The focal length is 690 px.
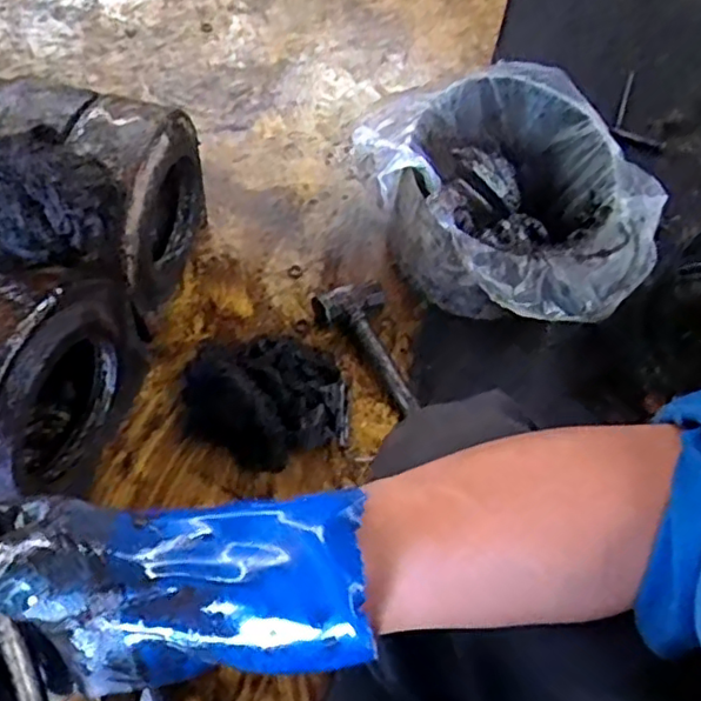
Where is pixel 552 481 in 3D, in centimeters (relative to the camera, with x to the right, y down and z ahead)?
(9.6, 6.2, 32.8)

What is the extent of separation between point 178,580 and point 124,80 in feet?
3.653

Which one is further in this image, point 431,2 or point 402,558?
point 431,2

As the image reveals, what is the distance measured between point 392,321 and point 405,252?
100 millimetres

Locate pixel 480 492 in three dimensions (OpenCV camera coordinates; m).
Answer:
(0.062, 0.068, 0.330)

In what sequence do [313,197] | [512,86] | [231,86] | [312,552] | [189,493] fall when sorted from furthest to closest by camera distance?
1. [231,86]
2. [313,197]
3. [512,86]
4. [189,493]
5. [312,552]

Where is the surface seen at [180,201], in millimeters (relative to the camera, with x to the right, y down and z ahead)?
(-230, -201, 942)

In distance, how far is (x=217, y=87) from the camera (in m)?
1.197

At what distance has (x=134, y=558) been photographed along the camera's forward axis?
0.279m

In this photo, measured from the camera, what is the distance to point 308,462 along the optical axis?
870 millimetres

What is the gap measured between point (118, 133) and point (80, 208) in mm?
143

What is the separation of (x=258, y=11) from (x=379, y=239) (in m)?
0.546

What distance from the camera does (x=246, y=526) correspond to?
29.1 centimetres

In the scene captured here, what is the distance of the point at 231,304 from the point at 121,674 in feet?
2.414

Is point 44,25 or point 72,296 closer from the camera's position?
point 72,296

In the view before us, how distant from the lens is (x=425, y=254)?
3.105ft

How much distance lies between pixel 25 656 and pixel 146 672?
5.1cm

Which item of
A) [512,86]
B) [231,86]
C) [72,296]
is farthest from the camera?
[231,86]

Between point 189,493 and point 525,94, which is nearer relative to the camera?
point 189,493

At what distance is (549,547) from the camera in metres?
0.321

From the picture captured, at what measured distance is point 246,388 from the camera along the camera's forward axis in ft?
2.767

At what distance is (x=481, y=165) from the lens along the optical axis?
1058 mm

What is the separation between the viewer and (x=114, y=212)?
0.761 metres
